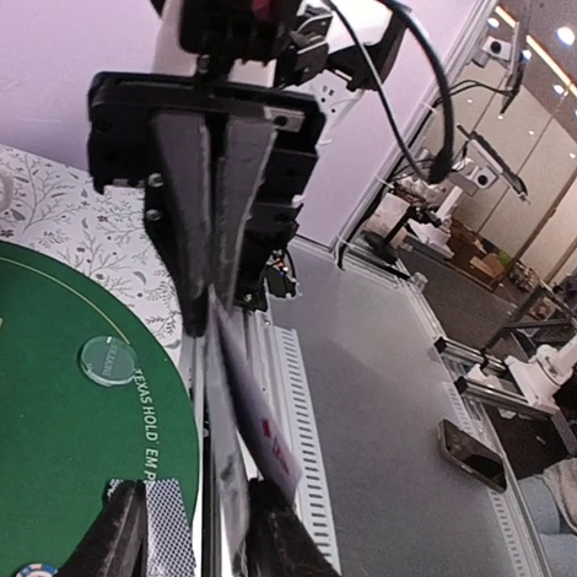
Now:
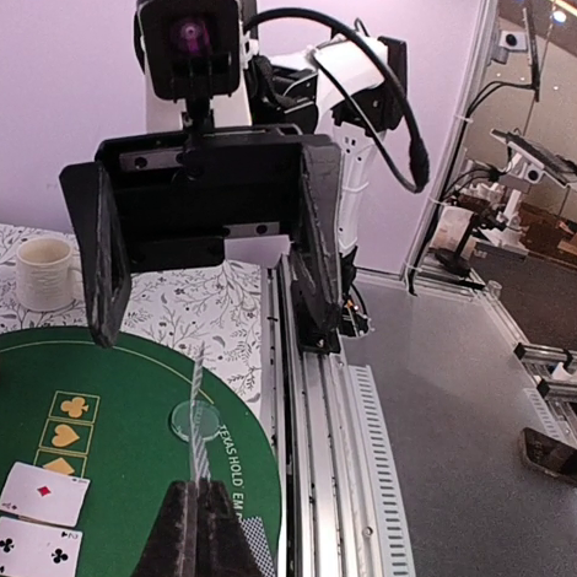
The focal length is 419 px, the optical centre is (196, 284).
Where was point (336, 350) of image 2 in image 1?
[263, 308]
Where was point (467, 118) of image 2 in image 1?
[433, 108]
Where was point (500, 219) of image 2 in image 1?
[435, 216]
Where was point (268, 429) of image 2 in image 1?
[186, 380]
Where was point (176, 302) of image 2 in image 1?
[97, 229]
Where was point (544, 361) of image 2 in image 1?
[461, 360]
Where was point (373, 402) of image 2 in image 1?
[298, 368]
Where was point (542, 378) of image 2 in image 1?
[459, 375]
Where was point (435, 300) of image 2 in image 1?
[362, 279]
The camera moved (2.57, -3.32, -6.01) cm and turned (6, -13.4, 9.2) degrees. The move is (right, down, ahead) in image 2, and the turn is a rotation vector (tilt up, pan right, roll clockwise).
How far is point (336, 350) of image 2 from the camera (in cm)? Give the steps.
In image 1: (263, 308)
Lens distortion: too large to triangulate
Estimated depth ≈ 62.6 cm
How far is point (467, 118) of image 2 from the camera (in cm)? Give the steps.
In image 1: (433, 108)
Lens distortion: too large to triangulate
Estimated depth ≈ 65.2 cm
